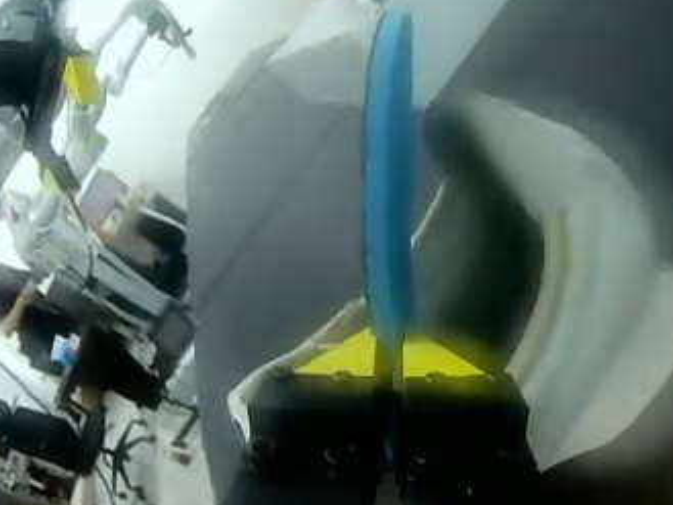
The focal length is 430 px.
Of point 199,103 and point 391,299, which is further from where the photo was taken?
point 199,103

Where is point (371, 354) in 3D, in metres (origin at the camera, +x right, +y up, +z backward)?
(0.007, -0.024, -0.098)

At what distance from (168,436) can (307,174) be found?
2471 millimetres

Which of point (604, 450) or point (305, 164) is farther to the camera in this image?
point (305, 164)

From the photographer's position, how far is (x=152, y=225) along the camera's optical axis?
13.277ft

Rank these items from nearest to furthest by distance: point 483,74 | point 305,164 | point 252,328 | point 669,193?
point 669,193 < point 483,74 < point 252,328 < point 305,164

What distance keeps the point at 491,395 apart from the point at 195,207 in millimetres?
991

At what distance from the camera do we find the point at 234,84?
187.8 cm

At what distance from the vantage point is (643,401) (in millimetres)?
127

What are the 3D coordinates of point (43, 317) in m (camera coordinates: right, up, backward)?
(-1.686, -0.453, -2.059)

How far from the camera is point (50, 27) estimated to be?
0.903 ft

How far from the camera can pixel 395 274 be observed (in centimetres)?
10.3

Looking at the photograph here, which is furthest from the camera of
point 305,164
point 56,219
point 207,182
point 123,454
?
point 123,454

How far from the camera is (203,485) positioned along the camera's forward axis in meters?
1.85

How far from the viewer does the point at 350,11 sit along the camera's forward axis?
25.43 inches

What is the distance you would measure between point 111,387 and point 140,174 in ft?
8.26

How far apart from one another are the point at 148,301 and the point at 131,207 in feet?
7.53

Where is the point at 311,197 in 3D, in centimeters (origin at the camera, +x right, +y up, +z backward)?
(-2.8, 6.1, -47.7)

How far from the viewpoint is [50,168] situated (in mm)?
317

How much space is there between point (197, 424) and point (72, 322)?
885 millimetres

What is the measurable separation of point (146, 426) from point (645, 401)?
10.745ft

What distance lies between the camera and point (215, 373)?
0.44m

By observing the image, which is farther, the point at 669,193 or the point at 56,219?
the point at 56,219
